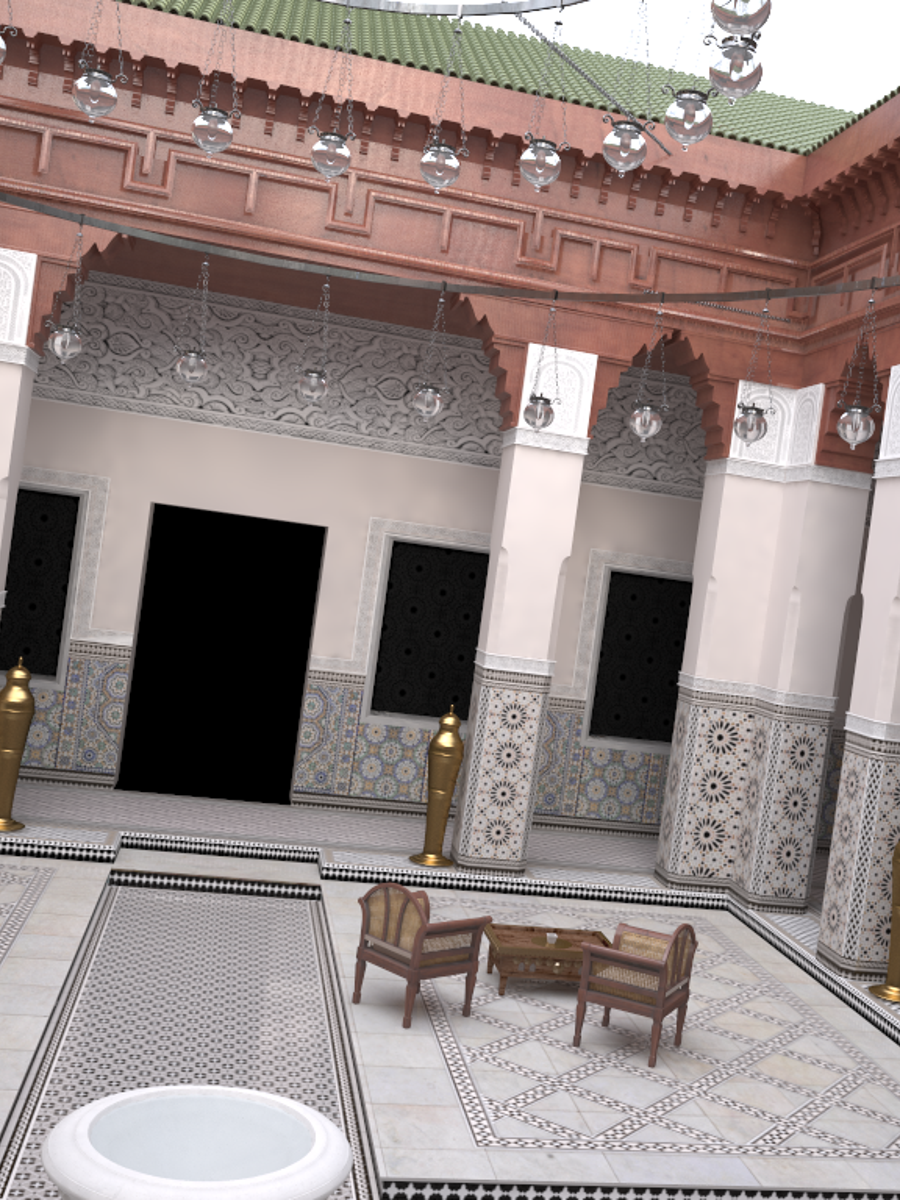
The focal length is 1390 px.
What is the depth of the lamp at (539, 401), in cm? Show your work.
Opposite edges: (558, 292), (525, 422)
Real size ≈ 34.5 cm
Size in pixels = √((558 − 525)² + (422 − 292)²) = 134 px
Depth = focal length × real size / size in pixels = 1390 × 34.5 / 134 = 357.9 cm
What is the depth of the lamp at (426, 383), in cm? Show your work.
Opposite edges: (443, 283), (435, 418)
Real size ≈ 35.6 cm
Size in pixels = √((443 − 435)² + (418 − 283)²) = 135 px
Depth = focal length × real size / size in pixels = 1390 × 35.6 / 135 = 366.5 cm
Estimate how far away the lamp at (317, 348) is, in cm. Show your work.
Opposite edges: (326, 275), (324, 396)
Real size ≈ 31.8 cm
Size in pixels = √((326 − 324)² + (396 − 275)²) = 121 px
Depth = focal length × real size / size in pixels = 1390 × 31.8 / 121 = 365.3 cm
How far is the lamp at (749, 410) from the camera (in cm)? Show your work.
Opposite edges: (770, 292), (735, 437)
Real size ≈ 34.7 cm
Size in pixels = √((770 − 735)² + (437 − 292)²) = 149 px
Depth = focal length × real size / size in pixels = 1390 × 34.7 / 149 = 323.7 cm
